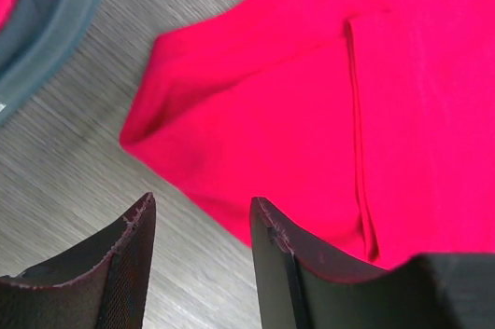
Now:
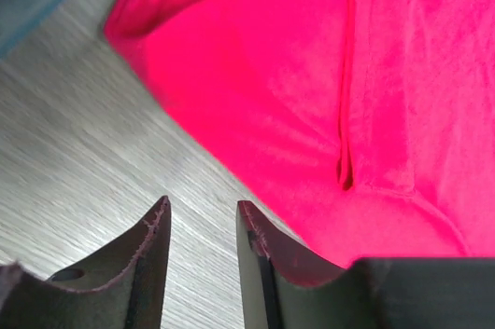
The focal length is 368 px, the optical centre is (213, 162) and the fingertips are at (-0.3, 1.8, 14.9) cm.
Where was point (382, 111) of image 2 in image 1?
[404, 177]
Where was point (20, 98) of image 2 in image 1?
[19, 187]
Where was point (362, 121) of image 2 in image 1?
[382, 187]
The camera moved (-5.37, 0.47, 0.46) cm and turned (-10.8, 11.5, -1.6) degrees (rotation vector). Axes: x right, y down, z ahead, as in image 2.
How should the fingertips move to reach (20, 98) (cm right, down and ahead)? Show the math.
Match in image 1: (19, 187)
Lens distortion: small
Corrected for the turn = (19, 187) rotated by (10.8, -11.5, 1.6) degrees = (-90, 108)
Disparity in x = -90 - 20 = -110 px
Pixels from centre = -90 - 213 = -303 px
Depth = (focal length · move right - pixels from centre · move ahead) / disparity = (368 · (-5.37) - (-303) · 0.46) / (-110) = (-1976.16 - (-139.38)) / (-110) = -1836.78 / (-110) = 16.7 cm
Right of the camera = (x - centre x) · depth / focal length = (20 - 213) · 16.7 / 368 = -8.8 cm
Down from the camera = (y - centre y) · depth / focal length = (98 - 162) · 16.7 / 368 = -2.9 cm
Offset = (right, down, depth) - fingertips = (-8.8, -2.9, 16.7) - (-0.3, 1.8, 14.9) = (-8.5, -4.7, 1.8) cm
If I closed now, would that point be between the fingertips? no
